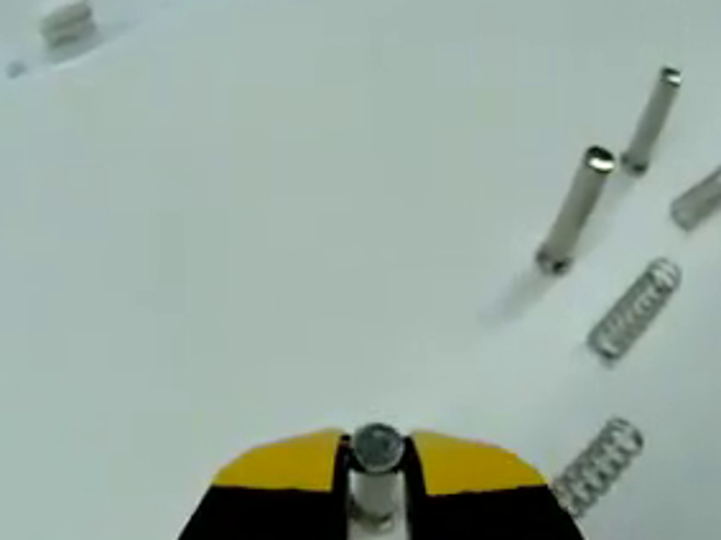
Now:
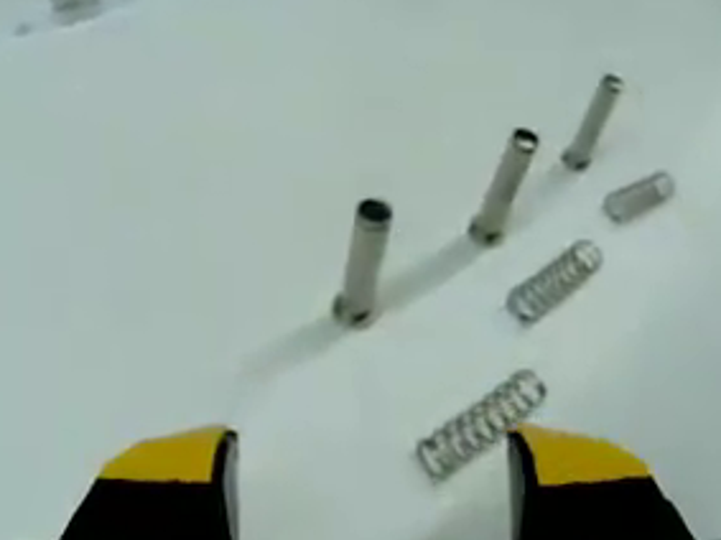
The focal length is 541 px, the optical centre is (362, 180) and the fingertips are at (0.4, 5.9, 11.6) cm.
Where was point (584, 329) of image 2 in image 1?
[670, 358]
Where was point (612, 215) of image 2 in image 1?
[680, 222]
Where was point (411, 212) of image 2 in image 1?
[469, 244]
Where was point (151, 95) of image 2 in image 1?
[163, 133]
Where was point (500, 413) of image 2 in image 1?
[596, 471]
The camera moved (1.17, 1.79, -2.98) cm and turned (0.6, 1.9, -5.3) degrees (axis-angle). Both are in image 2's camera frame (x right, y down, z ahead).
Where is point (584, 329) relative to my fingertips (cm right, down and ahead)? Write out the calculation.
In image 1: (670, 358)
Lens distortion: too large to triangulate
Estimated depth ≈ 21.1 cm
Right of the camera ≈ 9.5 cm
Down from the camera ≈ 6.4 cm
Offset = (right, down, depth) − fingertips = (9.5, 6.4, 21.1) − (0.4, 5.9, 11.6) = (9.1, 0.5, 9.5) cm
Would the fingertips close on that exact spot? no
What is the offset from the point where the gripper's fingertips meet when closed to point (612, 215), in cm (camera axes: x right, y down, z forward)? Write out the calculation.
In image 1: (680, 222)
Lens distortion: too large to triangulate
Estimated depth ≈ 26.4 cm
Right of the camera ≈ 13.2 cm
Down from the camera ≈ 1.8 cm
Offset = (right, down, depth) − fingertips = (13.2, 1.8, 26.4) − (0.4, 5.9, 11.6) = (12.8, -4.1, 14.8) cm
Would the fingertips close on that exact spot? no
